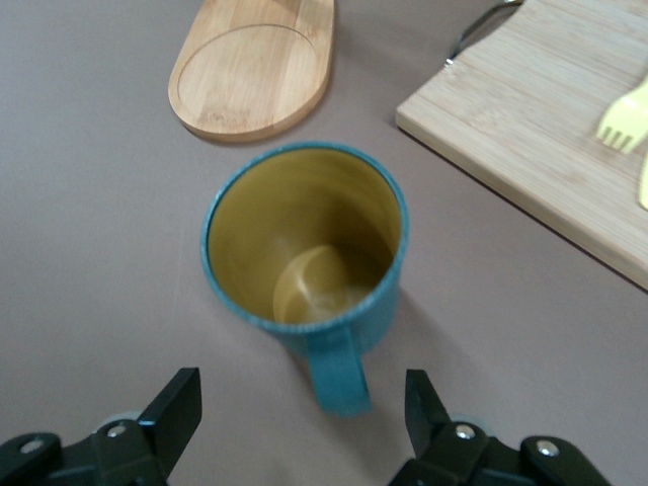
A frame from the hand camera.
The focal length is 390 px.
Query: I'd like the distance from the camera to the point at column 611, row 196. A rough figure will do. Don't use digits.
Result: Twenty-three centimetres
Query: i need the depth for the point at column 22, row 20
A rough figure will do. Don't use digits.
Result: Forty-three centimetres
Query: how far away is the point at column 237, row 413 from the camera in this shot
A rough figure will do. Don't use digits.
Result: Twenty-two centimetres
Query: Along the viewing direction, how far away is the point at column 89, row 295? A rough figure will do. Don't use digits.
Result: Twenty-six centimetres
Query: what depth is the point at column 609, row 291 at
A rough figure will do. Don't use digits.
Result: Twenty-two centimetres
